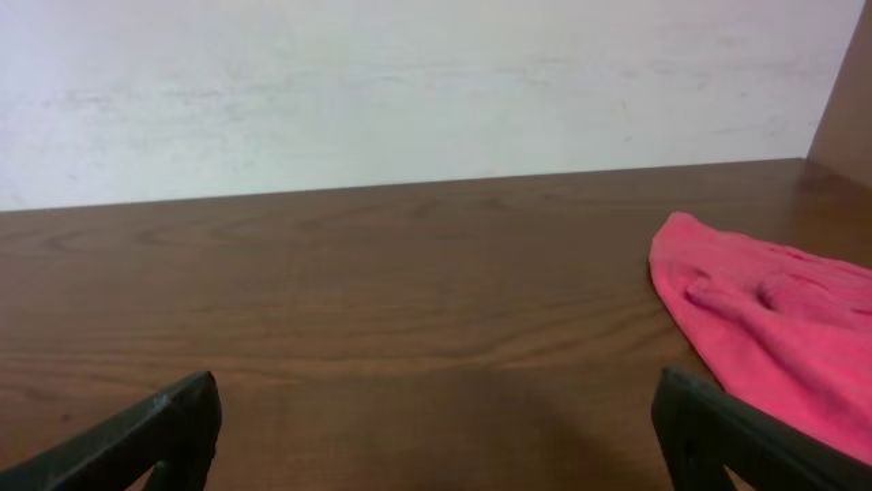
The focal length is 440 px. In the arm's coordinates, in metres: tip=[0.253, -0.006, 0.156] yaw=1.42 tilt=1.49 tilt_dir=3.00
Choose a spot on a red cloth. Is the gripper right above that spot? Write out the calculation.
Red cloth: pixel (767, 302)
Spot straight below the gripper: below the picture
Gap right in the picture: about 0.263 m
Gap up in the picture: about 0.231 m
Picture right, in the arm's axes = (cos(yaw), sin(yaw)) = (cos(1.42), sin(1.42)) = (0.150, 0.989)
Picture up, in the arm's axes = (-sin(yaw), cos(yaw)) = (-0.989, 0.150)
Move = gap right * picture right + gap up * picture up = 0.263 * (0.150, 0.989) + 0.231 * (-0.989, 0.150) = (-0.189, 0.295) m
Target = tip + move = (0.253, -0.006) + (-0.189, 0.295) = (0.064, 0.289) m
Distance to move = sqrt((-0.189)^2 + 0.295^2) = 0.350 m
Lined up (within 0.02 m)? 0.350 >= 0.02, so no
